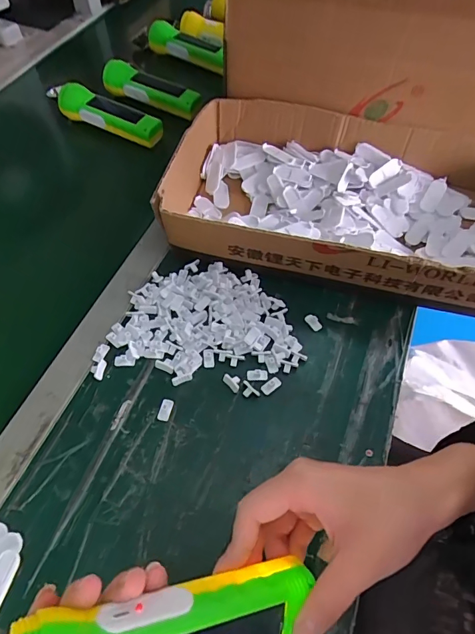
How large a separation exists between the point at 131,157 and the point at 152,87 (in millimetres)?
306

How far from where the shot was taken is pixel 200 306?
462mm

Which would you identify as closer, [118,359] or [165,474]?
[165,474]

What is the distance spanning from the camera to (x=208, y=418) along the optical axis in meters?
0.40

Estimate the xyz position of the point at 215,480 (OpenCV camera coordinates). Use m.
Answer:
(-0.019, 0.146, 0.372)

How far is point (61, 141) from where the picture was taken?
956mm

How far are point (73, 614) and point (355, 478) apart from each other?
0.17m

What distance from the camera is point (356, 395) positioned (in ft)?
1.38

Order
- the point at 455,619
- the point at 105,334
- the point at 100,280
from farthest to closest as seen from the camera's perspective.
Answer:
the point at 100,280
the point at 105,334
the point at 455,619

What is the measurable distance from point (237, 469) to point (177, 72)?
765mm

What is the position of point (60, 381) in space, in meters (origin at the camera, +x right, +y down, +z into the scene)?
(-0.174, 0.063, 0.410)

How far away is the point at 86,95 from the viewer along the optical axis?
2.073ft

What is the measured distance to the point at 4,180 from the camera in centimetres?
94.8

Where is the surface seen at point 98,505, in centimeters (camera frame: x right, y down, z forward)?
(-11.9, 16.2, 35.8)

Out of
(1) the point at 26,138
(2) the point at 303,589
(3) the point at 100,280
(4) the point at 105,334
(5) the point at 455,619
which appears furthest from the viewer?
(3) the point at 100,280

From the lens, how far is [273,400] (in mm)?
412

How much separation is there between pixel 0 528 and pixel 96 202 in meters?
0.86

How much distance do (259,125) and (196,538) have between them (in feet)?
1.66

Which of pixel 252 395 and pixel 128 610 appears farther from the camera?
pixel 252 395

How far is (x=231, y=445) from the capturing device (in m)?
0.39

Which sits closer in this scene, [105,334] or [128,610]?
[128,610]

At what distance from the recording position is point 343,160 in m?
0.56

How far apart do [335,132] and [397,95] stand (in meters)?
0.09
